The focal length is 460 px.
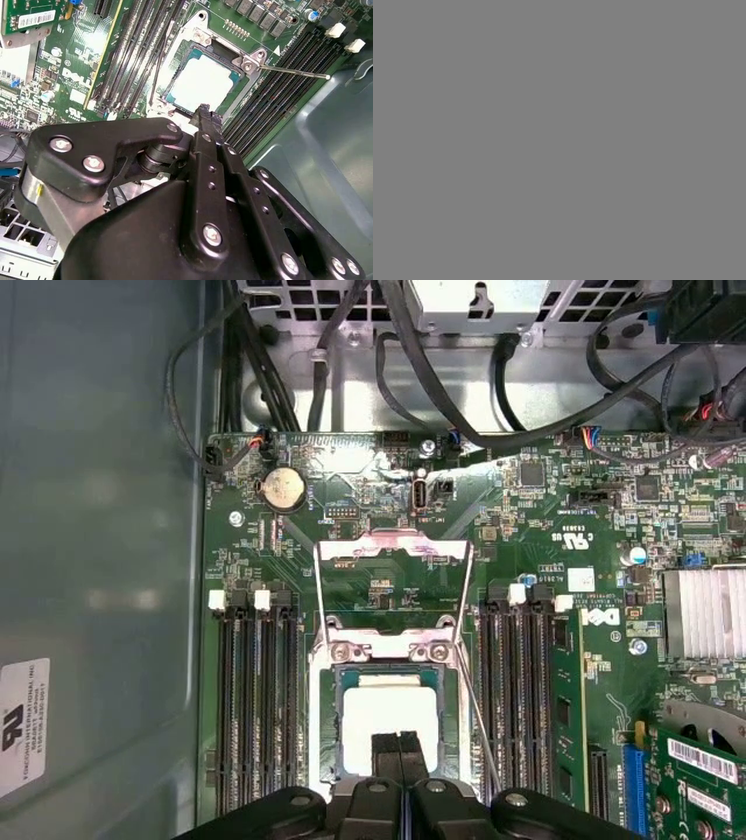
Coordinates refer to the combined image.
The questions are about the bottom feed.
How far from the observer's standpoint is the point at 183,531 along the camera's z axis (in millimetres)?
210

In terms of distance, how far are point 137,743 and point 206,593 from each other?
0.076 metres

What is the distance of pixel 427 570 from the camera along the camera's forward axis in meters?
0.225

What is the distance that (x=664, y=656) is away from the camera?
0.728 feet

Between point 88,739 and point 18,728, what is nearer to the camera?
point 18,728

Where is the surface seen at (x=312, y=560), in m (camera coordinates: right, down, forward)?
(-0.028, -0.002, 0.223)

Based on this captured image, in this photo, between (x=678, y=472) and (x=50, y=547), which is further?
(x=678, y=472)

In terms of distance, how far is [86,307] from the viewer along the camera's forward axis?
141 mm

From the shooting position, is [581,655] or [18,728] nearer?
[18,728]

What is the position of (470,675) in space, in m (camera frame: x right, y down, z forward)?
(0.048, 0.053, 0.219)

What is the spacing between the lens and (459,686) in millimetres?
218

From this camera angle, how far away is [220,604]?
0.205m

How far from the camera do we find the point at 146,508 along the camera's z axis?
17.6 centimetres

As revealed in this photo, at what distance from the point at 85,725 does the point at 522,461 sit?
21.1 cm

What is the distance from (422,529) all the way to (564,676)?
93mm

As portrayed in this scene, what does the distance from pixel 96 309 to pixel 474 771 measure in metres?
0.234

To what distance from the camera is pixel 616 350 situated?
0.827 feet
